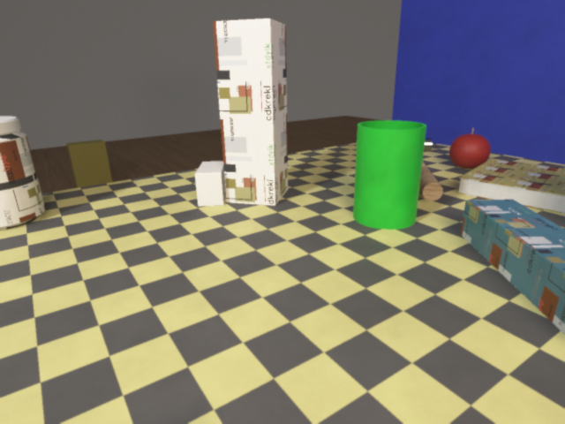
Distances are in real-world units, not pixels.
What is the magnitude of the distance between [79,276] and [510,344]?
33.2 centimetres

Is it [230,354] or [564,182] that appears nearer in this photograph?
[230,354]

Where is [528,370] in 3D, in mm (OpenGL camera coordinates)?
(142, -91, -218)

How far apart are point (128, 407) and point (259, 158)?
32.3 cm

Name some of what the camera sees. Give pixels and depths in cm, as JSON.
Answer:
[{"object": "block", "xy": [210, 184], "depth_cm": 48.0}, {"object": "box", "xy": [252, 109], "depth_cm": 44.9}, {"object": "mug", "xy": [387, 173], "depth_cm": 38.9}]

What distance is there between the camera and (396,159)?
382 millimetres

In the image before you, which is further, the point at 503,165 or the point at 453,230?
the point at 503,165

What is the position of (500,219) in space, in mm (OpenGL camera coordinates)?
(190, -7, -329)

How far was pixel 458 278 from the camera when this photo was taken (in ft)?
1.03

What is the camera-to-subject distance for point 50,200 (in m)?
0.53

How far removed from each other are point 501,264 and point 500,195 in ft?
0.67

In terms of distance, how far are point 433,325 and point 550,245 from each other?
0.367 ft

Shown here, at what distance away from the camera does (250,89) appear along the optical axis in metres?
0.44

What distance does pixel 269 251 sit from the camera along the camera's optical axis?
0.37 metres

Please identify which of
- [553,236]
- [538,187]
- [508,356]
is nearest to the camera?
[508,356]

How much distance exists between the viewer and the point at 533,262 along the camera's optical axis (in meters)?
0.28

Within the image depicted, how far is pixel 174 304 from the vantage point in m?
0.29

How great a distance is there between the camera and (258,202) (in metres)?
0.49
